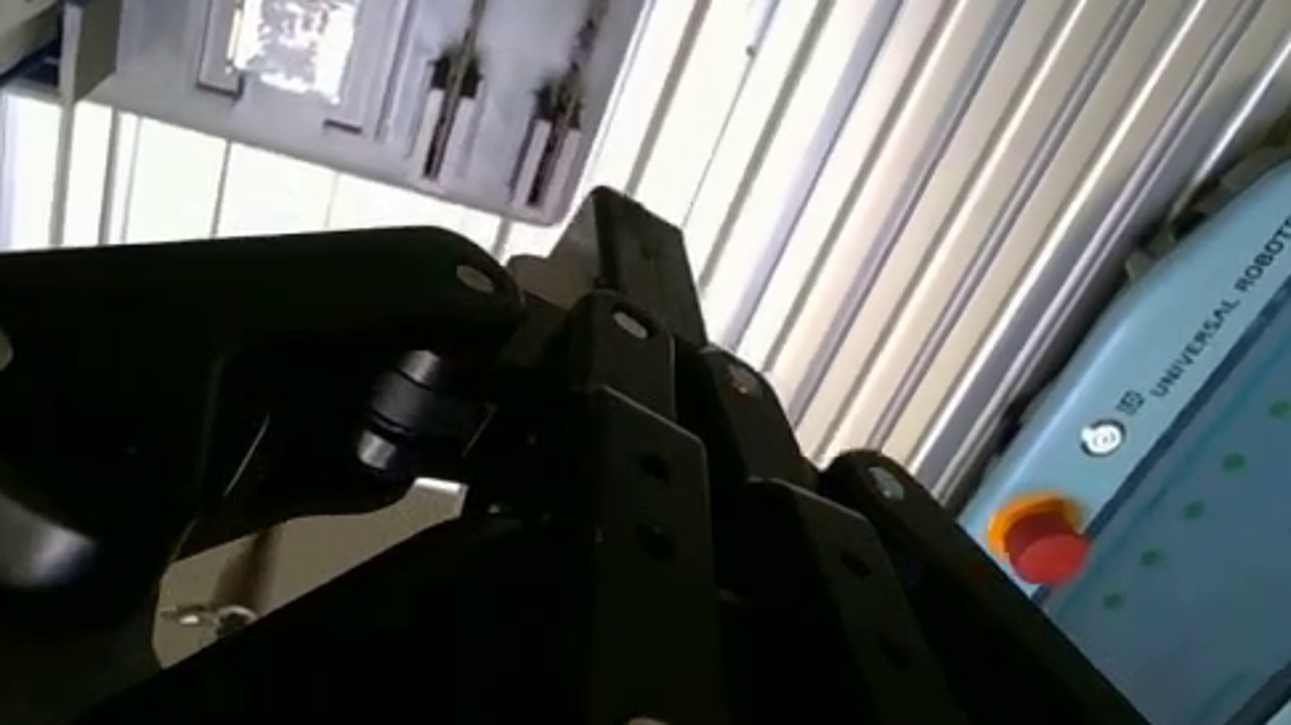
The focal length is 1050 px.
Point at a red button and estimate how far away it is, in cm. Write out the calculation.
Position in the image: (1042, 540)
Edge pixels: (1020, 516), (1068, 577)
Size in the image = sqrt((1068 - 1020)**2 + (577 - 516)**2) = 78 px
Physical size ~ 2.9 cm
Depth = focal length * physical size / size in the image = 1050 * 2.9 / 78 = 39.0 cm
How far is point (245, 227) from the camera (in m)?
0.385
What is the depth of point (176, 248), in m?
0.096
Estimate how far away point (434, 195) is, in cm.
37.3
